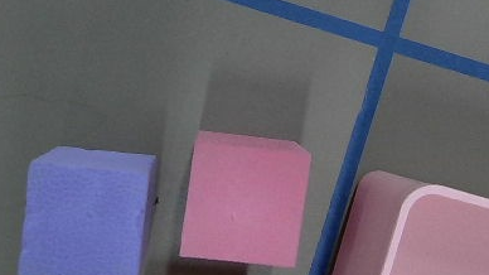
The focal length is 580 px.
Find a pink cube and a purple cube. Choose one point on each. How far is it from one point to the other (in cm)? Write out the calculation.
Pink cube: pixel (246, 194), depth ≈ 29.4 cm
Purple cube: pixel (90, 198), depth ≈ 28.9 cm
Offset across the image ≈ 7.7 cm
Depth offset = 29.4 - 28.9 = 0.5 cm
Distance = √(offset across the image² + depth offset²) = √(7.7² + 0.5²) = 7.7 cm
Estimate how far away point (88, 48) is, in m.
0.344
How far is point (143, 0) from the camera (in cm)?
34.4
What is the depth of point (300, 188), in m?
0.297
